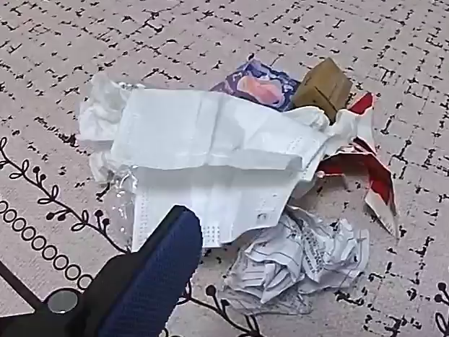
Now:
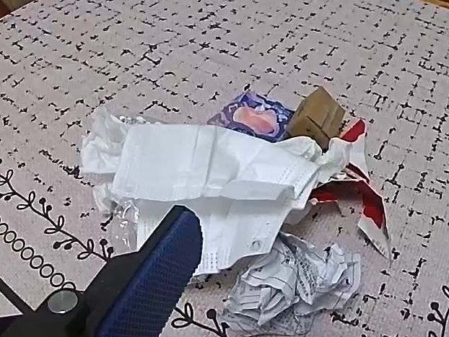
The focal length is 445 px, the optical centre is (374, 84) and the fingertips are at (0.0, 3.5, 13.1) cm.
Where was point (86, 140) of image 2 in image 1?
[84, 107]
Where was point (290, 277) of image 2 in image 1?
[296, 253]
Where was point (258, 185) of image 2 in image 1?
[264, 154]
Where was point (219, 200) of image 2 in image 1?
[224, 169]
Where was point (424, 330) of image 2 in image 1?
[430, 312]
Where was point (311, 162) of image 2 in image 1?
[319, 133]
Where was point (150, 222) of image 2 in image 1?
[149, 195]
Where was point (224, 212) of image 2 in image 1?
[227, 183]
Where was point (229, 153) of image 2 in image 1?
[234, 121]
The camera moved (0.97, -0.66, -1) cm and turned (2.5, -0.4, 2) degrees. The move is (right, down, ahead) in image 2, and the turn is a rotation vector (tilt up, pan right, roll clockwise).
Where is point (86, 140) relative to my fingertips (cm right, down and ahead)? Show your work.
In image 1: (84, 107)
Lens distortion: too large to triangulate
Estimated depth ≈ 25.7 cm
Right of the camera ≈ -19.8 cm
Down from the camera ≈ 3.8 cm
Offset = (right, down, depth) - fingertips = (-19.8, 3.8, 25.7) - (0.0, 3.5, 13.1) = (-19.8, 0.3, 12.6) cm
Between the fingers? no
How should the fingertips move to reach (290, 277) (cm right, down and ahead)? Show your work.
In image 1: (296, 253)
Lens distortion: too large to triangulate
Estimated depth ≈ 21.0 cm
Right of the camera ≈ -4.3 cm
Down from the camera ≈ 9.9 cm
Offset = (right, down, depth) - fingertips = (-4.3, 9.9, 21.0) - (0.0, 3.5, 13.1) = (-4.3, 6.4, 7.9) cm
Between the fingers? no
